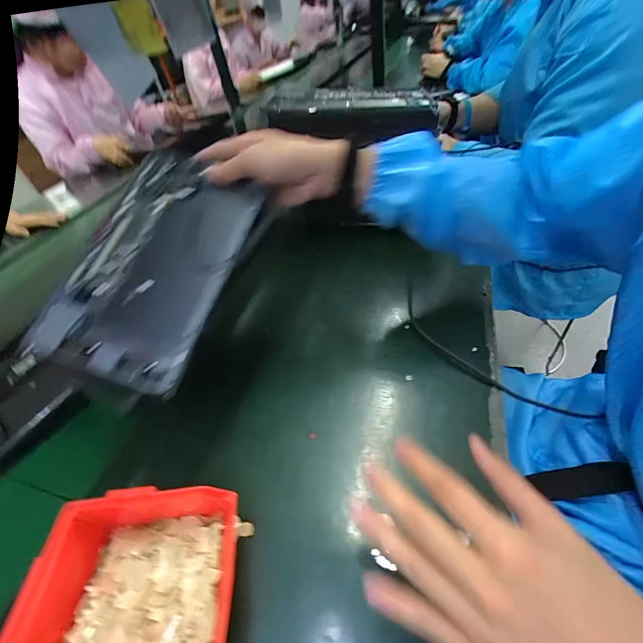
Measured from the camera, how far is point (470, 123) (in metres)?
0.751

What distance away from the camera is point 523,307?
786 mm

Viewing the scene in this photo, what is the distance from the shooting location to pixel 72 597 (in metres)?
0.241

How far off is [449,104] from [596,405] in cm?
70.7

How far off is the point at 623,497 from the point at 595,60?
21.08 inches

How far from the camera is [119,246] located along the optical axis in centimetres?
33.9

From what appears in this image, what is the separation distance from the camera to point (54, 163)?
3.752 feet

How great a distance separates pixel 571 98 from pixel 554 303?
1.452 ft

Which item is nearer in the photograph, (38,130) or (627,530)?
(627,530)

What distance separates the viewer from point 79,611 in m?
0.244

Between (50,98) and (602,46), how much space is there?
1535mm

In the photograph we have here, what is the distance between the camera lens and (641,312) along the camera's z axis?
0.810 ft

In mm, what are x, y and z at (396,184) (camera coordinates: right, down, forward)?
(77, -139, 324)

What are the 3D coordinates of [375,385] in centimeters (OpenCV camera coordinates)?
(6.4, 7.5, 37.6)

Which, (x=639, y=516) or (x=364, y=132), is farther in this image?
(x=364, y=132)

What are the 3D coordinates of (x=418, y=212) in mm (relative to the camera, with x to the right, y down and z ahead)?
(102, -114, 334)

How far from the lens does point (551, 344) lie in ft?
3.769

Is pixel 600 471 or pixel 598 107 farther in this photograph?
pixel 598 107

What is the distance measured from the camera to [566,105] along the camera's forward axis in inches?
18.46

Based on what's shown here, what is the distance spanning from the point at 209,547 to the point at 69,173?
1421 millimetres

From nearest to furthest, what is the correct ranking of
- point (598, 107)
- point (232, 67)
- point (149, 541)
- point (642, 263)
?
point (642, 263) → point (149, 541) → point (598, 107) → point (232, 67)

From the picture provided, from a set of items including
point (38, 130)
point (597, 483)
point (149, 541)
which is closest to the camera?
point (149, 541)

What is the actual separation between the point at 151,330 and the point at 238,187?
0.172 metres
